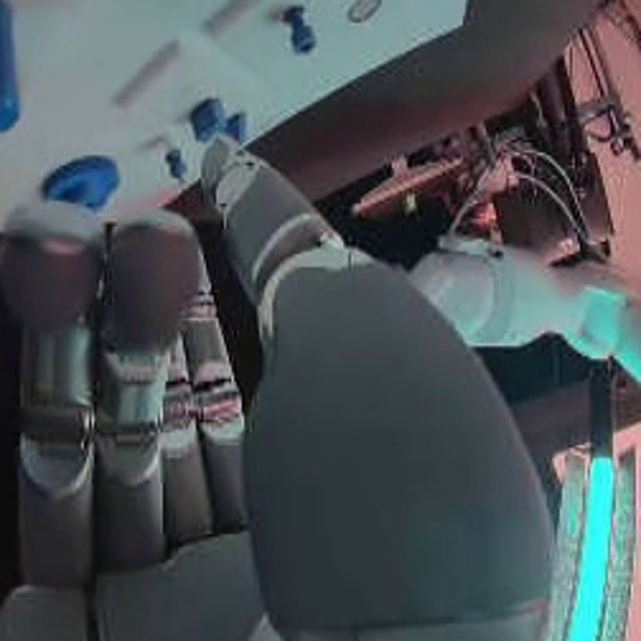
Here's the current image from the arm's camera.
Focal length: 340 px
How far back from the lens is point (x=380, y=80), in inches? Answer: 12.4 in
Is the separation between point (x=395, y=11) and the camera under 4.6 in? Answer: no
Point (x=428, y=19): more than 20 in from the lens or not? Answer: no
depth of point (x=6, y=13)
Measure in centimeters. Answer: 6.6 cm
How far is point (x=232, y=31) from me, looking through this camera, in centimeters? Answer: 16.1 cm
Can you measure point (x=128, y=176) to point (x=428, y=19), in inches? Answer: 10.7 in
